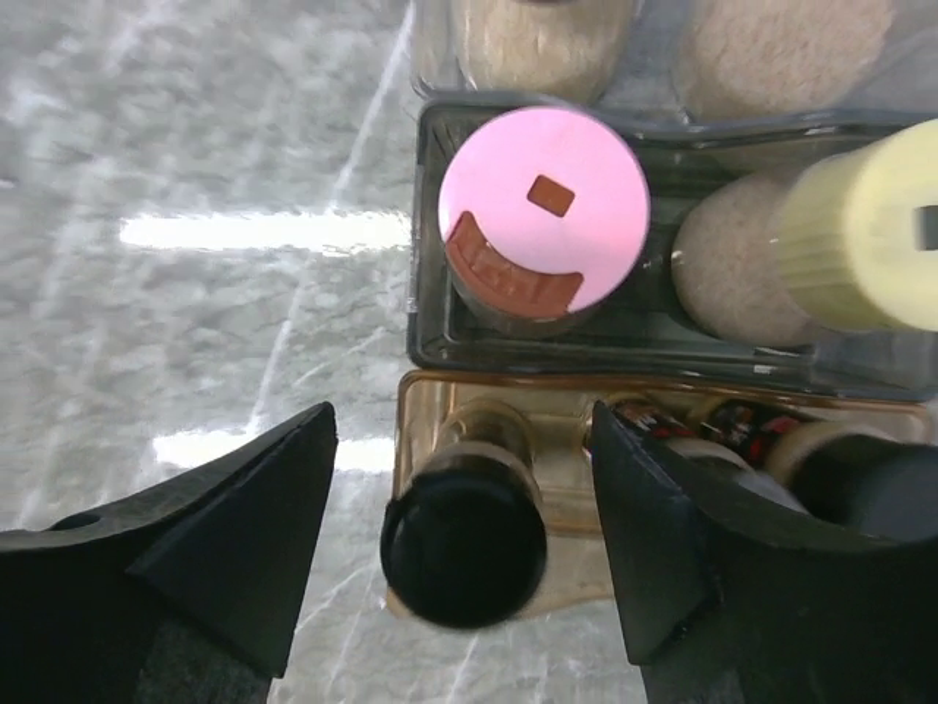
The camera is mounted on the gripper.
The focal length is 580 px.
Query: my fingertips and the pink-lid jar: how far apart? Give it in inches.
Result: About 2.2 inches.
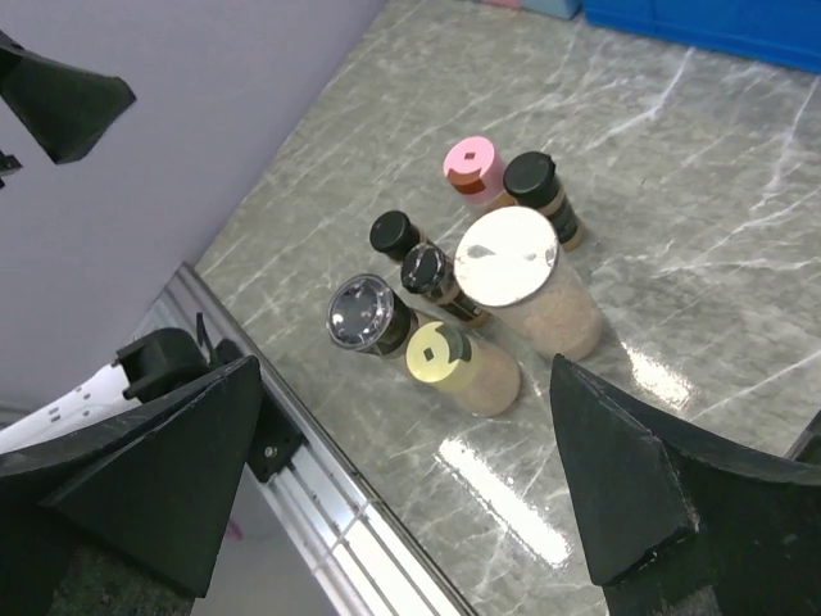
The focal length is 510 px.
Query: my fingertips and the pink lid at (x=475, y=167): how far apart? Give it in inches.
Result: About 11.6 inches.
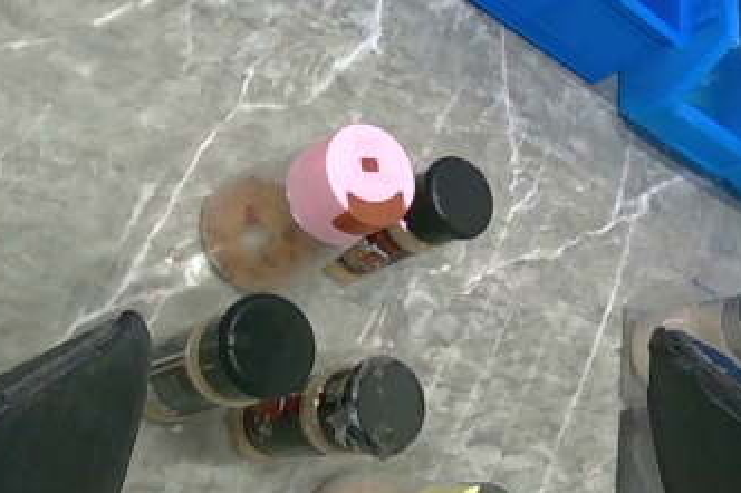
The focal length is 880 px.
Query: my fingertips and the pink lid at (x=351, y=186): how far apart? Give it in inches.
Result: About 8.9 inches.
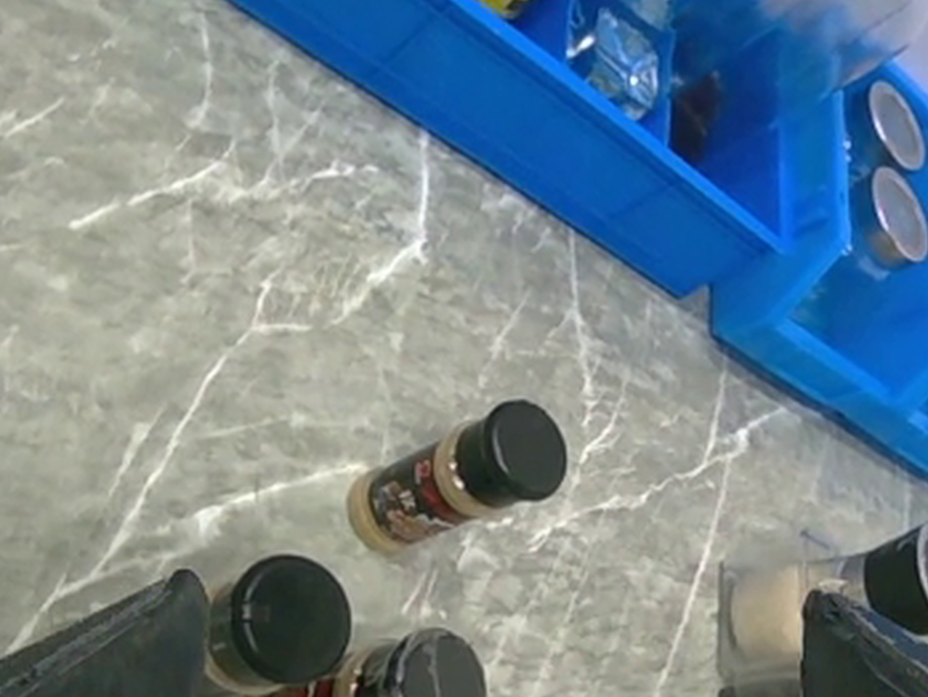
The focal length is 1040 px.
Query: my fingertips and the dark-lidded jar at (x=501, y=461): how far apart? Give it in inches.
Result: About 9.8 inches.
